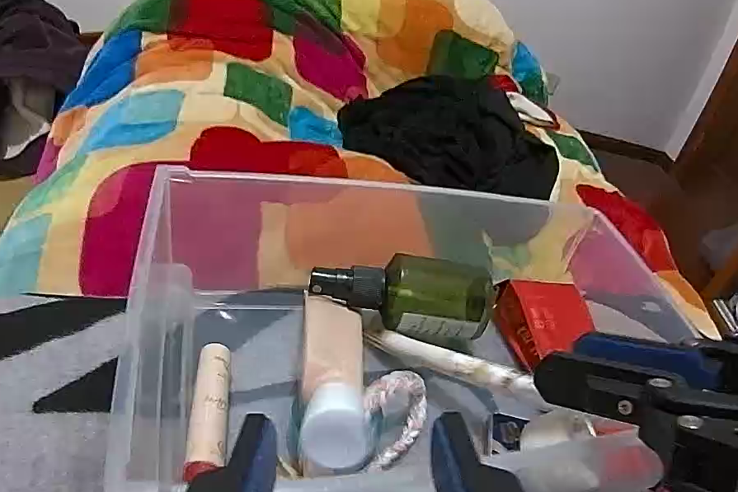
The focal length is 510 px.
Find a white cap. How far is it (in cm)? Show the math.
Pixel: (335, 428)
Edges: (300, 426), (369, 426)
Apparent size = 369 − 300 = 69 px
Physical size ≈ 2.6 cm
Depth = focal length × physical size ÷ apparent size = 510 × 2.6 ÷ 69 = 19.2 cm
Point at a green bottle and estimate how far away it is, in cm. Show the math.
Pixel: (421, 298)
Edges: (311, 275), (490, 311)
Apparent size = √((490 − 311)² + (311 − 275)²) = 183 px
Physical size ≈ 9.4 cm
Depth = focal length × physical size ÷ apparent size = 510 × 9.4 ÷ 183 = 26.2 cm
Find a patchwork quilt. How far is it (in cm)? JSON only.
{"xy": [261, 49], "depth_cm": 65.8}
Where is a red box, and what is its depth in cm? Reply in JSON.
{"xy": [541, 316], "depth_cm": 27.2}
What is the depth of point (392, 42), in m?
0.77
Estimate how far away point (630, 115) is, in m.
2.01
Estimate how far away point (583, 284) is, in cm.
30.0
